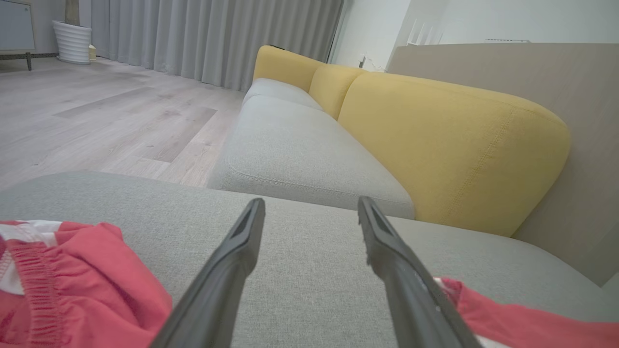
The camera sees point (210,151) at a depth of 1.37 m.
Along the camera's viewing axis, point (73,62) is 2.31 m out.
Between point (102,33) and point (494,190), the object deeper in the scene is point (102,33).
